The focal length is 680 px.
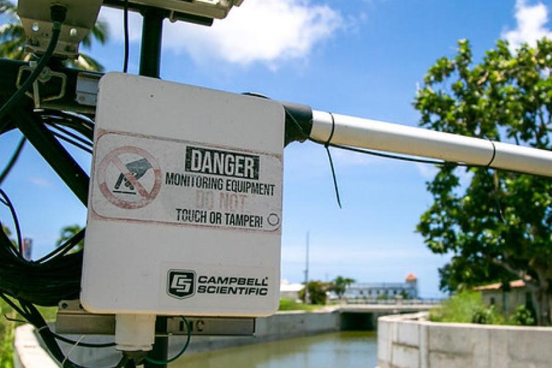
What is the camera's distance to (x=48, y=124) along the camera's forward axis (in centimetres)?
235

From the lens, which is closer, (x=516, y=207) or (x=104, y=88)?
(x=104, y=88)

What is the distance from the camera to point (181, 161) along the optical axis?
206 cm

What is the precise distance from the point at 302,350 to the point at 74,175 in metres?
32.7

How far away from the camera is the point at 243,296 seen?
2.09 m

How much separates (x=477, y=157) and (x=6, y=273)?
205cm

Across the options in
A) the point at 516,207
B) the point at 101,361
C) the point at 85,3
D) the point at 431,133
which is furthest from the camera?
the point at 101,361

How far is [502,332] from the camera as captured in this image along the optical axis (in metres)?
14.4

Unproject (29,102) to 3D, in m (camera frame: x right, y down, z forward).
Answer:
(-0.78, -0.26, 2.24)

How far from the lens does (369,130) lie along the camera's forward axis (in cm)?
286

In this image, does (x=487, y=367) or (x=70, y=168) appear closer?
(x=70, y=168)

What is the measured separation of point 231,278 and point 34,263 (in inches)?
26.1

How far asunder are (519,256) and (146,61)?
18303mm

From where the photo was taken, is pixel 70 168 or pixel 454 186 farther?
pixel 454 186

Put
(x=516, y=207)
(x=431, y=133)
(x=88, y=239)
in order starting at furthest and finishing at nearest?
(x=516, y=207)
(x=431, y=133)
(x=88, y=239)

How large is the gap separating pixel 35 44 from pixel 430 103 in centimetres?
1856

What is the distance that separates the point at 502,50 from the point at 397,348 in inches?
370

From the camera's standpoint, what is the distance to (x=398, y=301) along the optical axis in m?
67.1

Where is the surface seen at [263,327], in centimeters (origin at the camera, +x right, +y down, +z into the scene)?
(-68, 789, 3766)

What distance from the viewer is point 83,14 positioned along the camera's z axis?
230 centimetres

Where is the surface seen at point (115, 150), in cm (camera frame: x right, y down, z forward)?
(-45, -9, 198)

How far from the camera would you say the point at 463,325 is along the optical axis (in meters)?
15.9

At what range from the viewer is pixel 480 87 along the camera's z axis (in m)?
19.9
